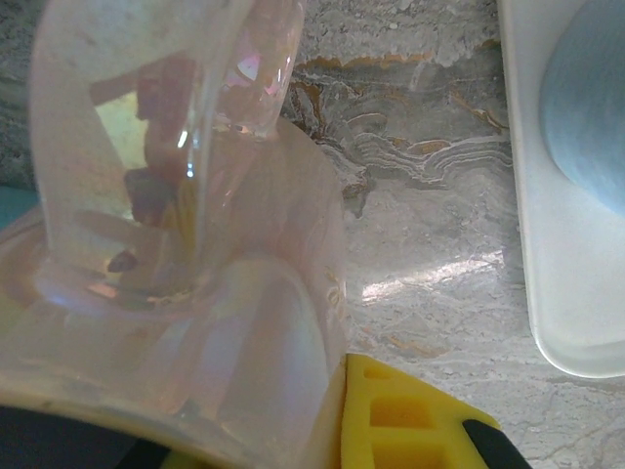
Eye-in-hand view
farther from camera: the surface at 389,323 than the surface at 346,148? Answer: Yes
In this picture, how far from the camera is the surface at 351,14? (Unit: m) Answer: 0.145
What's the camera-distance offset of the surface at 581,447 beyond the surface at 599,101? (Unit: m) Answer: 0.108
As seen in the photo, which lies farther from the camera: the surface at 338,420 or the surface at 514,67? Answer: surface at 514,67
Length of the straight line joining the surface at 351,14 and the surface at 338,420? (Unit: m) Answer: 0.141
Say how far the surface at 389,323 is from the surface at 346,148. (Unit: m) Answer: 0.092
